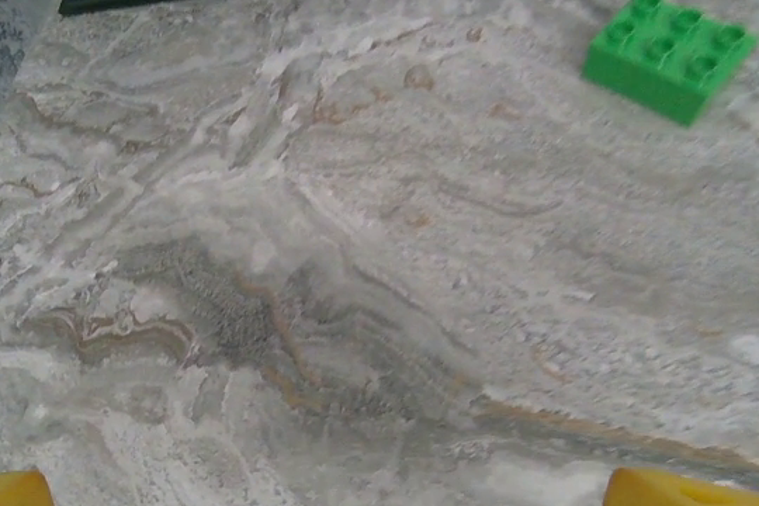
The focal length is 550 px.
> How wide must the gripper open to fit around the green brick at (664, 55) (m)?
0.047 m
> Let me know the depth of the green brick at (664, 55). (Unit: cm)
Its depth is about 20.2 cm.
